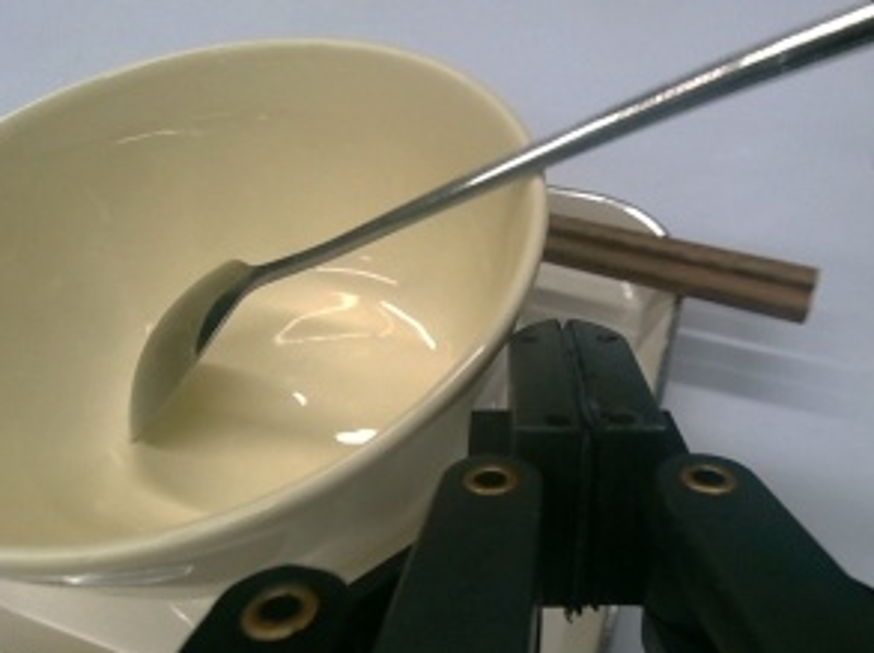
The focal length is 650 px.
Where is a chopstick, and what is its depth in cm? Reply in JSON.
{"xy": [750, 281], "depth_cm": 15.5}
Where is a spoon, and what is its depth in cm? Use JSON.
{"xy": [183, 332], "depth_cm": 15.8}
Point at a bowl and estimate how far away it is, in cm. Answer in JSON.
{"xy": [219, 153], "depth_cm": 16.5}
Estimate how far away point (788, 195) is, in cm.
21.3
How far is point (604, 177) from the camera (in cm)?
22.1
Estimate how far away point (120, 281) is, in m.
0.164
